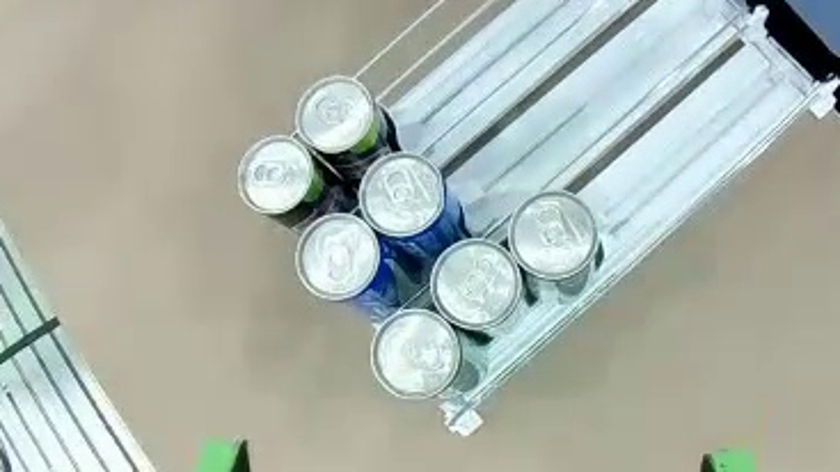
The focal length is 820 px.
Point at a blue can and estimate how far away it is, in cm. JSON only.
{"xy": [342, 262], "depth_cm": 48.1}
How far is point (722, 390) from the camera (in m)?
0.570
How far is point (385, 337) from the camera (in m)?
0.471
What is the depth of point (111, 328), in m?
0.653
